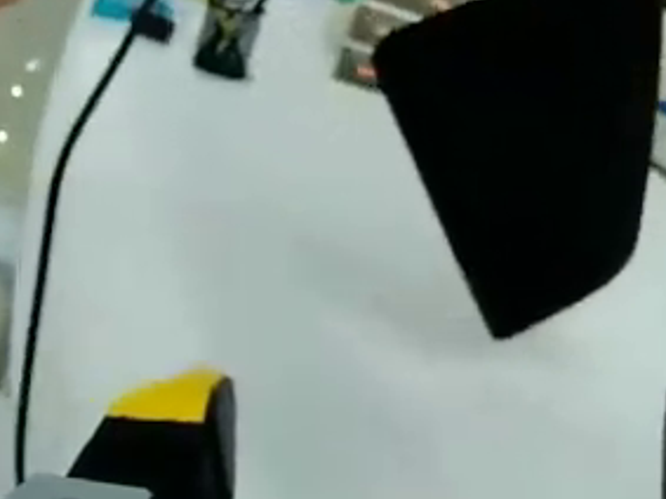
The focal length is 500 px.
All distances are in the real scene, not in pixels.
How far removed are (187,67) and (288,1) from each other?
0.737 meters

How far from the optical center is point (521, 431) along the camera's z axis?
28.4 cm

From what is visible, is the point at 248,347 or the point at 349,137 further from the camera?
the point at 349,137

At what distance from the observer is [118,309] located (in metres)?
0.280

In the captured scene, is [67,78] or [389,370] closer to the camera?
[389,370]

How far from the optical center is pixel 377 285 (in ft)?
1.229

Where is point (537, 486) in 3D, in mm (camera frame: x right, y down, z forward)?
(107, 143, 250)

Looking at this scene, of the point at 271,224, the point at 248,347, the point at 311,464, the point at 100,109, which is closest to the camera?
the point at 311,464

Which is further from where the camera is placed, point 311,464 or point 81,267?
point 81,267

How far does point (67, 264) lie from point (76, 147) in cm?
15.0

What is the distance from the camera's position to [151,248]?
0.333 meters

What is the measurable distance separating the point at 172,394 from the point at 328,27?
44.27 inches

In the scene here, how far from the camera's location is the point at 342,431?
26.0cm

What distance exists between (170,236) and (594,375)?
33.3cm

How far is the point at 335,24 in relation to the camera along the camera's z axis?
113.6 centimetres

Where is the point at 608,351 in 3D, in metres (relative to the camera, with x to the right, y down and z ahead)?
(0.226, 0.096, 0.373)

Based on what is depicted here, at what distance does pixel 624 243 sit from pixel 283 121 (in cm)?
41.6

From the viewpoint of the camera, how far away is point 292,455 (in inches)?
9.42

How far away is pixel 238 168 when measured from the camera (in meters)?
0.456

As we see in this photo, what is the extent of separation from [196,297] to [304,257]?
0.099 metres

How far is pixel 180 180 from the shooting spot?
41.1 cm

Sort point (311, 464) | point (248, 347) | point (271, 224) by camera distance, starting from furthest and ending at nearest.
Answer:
point (271, 224), point (248, 347), point (311, 464)

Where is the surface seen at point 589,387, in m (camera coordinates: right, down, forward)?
(0.184, 0.111, 0.331)
